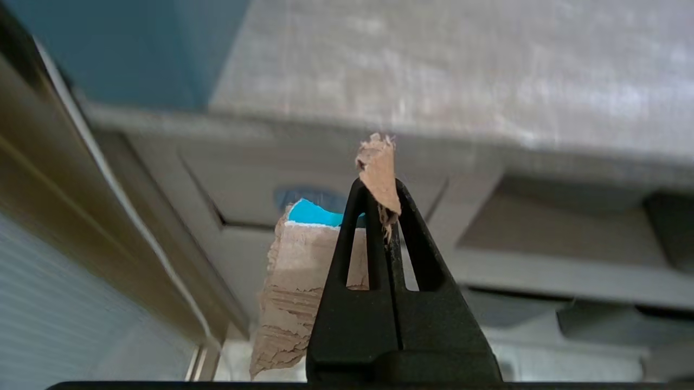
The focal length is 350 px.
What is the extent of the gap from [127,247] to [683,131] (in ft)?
2.08

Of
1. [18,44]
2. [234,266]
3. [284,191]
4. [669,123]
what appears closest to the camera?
[18,44]

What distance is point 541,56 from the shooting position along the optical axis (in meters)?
0.35

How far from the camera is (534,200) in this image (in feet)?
2.49

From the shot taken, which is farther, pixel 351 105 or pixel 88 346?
pixel 88 346

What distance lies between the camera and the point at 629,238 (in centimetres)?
73.6

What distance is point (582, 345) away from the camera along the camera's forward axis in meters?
1.01

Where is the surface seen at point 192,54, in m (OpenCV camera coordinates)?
(-0.107, -0.101, 0.244)

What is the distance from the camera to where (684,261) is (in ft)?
2.19

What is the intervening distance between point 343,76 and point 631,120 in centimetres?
25.5

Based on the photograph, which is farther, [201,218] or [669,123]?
[201,218]

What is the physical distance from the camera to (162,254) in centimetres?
46.7

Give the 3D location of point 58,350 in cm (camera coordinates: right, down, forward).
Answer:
(-35.7, 18.7, 43.3)

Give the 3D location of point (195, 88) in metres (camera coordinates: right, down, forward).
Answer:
(-0.113, -0.084, 0.263)

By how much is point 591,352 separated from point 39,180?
1.30 meters

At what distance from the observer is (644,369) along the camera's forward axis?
1.00m

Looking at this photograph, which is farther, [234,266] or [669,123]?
[234,266]

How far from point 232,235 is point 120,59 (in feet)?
1.18

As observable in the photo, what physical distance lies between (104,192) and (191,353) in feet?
1.99

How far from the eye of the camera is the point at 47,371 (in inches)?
16.66

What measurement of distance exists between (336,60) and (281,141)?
0.305 feet

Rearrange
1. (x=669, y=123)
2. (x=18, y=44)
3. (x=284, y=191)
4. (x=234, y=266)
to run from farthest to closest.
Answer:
(x=234, y=266), (x=284, y=191), (x=669, y=123), (x=18, y=44)

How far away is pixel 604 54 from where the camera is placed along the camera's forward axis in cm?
35.8
